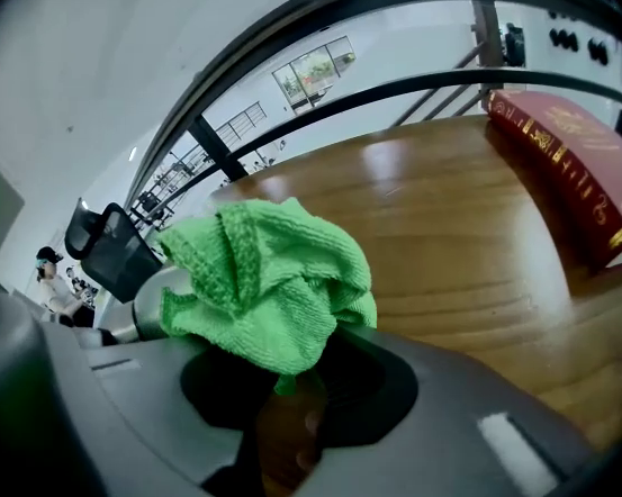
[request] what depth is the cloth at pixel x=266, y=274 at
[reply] 7 cm, roughly.
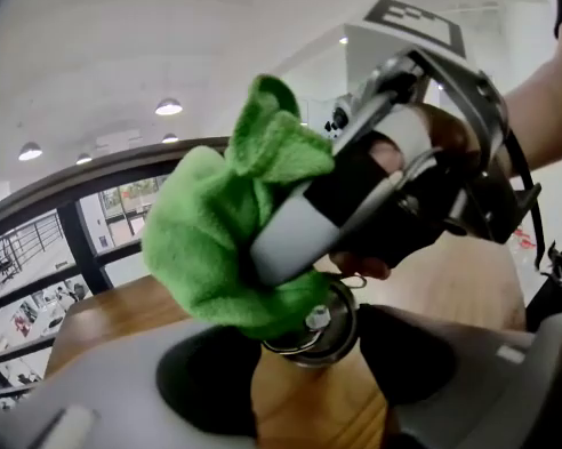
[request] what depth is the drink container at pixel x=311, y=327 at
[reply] 6 cm, roughly.
